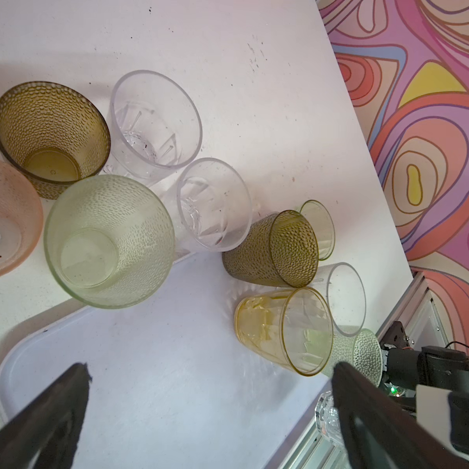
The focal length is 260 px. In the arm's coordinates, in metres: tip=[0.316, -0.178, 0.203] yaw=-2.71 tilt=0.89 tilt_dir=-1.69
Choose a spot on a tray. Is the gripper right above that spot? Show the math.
Tray: pixel (191, 403)
Going straight down, the gripper lands at: (99, 334)
Error right in the picture ≈ 0.101 m
Error up in the picture ≈ -0.072 m
Picture right, in the arm's axes = (cos(yaw), sin(yaw)) = (cos(-2.71), sin(-2.71)) = (-0.908, -0.418)
Picture up, in the arm's axes = (-sin(yaw), cos(yaw)) = (0.418, -0.908)
Move = error right × picture right + error up × picture up = 0.101 × (-0.908, -0.418) + (-0.072) × (0.418, -0.908) = (-0.122, 0.023) m
Goal = tip + move = (0.316, -0.178) + (-0.122, 0.023) = (0.194, -0.155) m
Length of the move = √((-0.122)² + 0.023²) = 0.124 m
Lined up (within 0.02 m)? 0.124 ≥ 0.02, so no
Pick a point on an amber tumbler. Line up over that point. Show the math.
Amber tumbler: pixel (274, 259)
Going straight down, the gripper lands at: (99, 334)
Error right in the picture ≈ 0.141 m
Error up in the picture ≈ 0.065 m
Picture right, in the arm's axes = (cos(yaw), sin(yaw)) = (cos(-2.71), sin(-2.71)) = (-0.908, -0.418)
Picture up, in the arm's axes = (-sin(yaw), cos(yaw)) = (0.418, -0.908)
Move = error right × picture right + error up × picture up = 0.141 × (-0.908, -0.418) + 0.065 × (0.418, -0.908) = (-0.101, -0.118) m
Goal = tip + move = (0.316, -0.178) + (-0.101, -0.118) = (0.215, -0.296) m
Length of the move = √((-0.101)² + (-0.118)²) = 0.155 m
Already lined up (within 0.02 m)? 0.155 ≥ 0.02, so no
